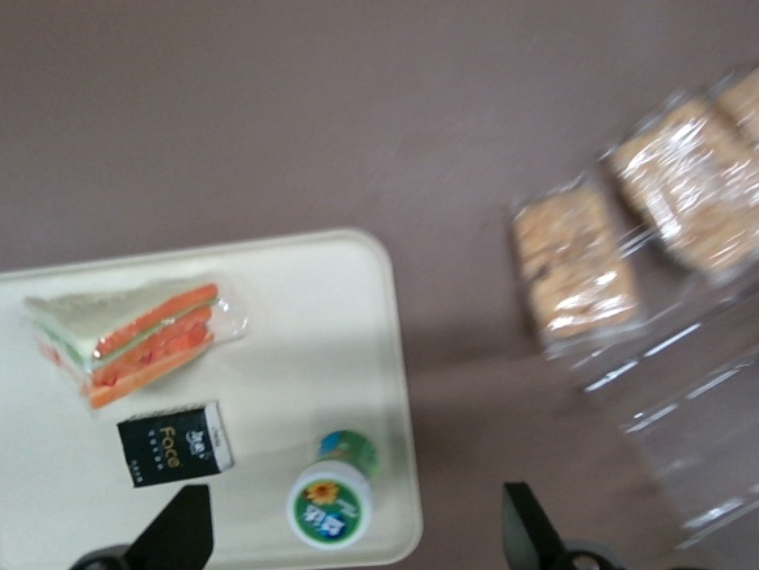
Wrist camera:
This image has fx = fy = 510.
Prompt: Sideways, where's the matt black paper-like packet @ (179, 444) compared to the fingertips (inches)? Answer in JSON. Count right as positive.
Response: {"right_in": -6.0}

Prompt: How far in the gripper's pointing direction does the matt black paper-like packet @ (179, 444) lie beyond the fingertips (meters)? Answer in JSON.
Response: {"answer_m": 0.218}

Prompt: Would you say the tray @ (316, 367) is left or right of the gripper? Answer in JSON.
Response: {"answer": "left"}

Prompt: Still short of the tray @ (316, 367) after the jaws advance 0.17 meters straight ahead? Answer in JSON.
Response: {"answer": true}

